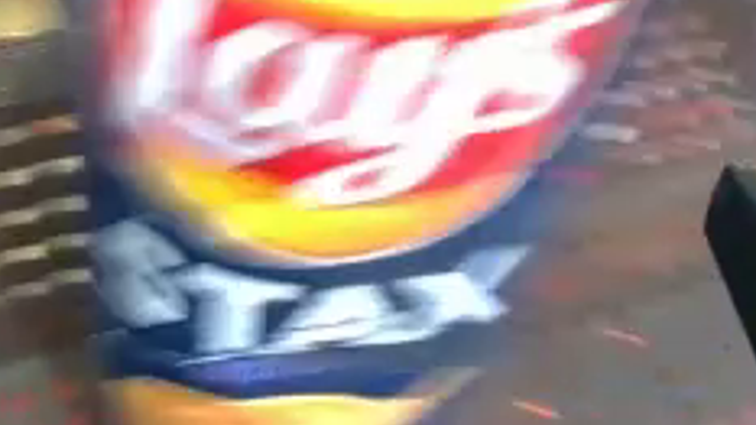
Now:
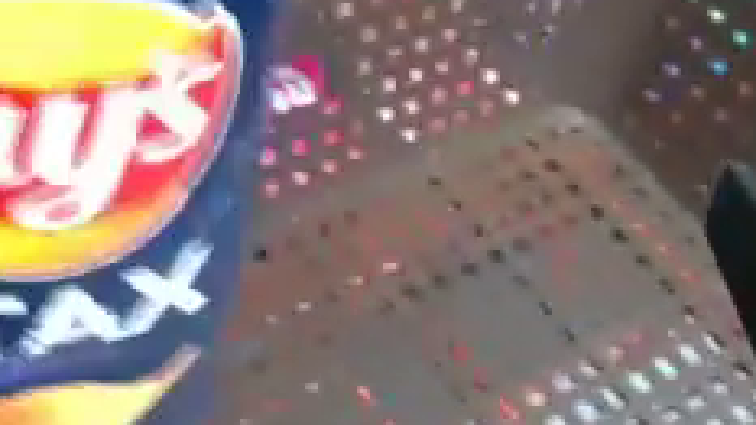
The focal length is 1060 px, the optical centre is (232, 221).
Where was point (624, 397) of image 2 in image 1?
out of view
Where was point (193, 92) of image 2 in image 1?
[570, 39]
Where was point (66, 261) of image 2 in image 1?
[356, 243]
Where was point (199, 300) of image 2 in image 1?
[498, 308]
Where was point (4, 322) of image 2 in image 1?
[268, 309]
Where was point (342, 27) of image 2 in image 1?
hidden
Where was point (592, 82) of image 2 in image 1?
out of view
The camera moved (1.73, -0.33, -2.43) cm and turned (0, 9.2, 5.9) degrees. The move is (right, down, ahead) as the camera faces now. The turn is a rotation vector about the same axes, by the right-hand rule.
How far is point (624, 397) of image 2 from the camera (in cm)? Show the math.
Match in image 1: out of view, so can't triangulate
Estimated depth ≈ 31.1 cm
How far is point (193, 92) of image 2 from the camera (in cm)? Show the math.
Match in image 1: (570, 39)
Lens distortion: small
With the camera's turn undone = (570, 39) rotated by (0, -9.2, -5.9) degrees = (371, 21)
Disparity in x = 371 − 193 = 178 px
Pixels from centre = 371 − 232 = 139 px
Depth = (focal length × move right − pixels from centre × move ahead) / disparity = (1060 × 1.73 − 139 × (-2.43)) / 178 = (1833.8 − (-337.77)) / 178 = 2171.57 / 178 = 12.2 cm
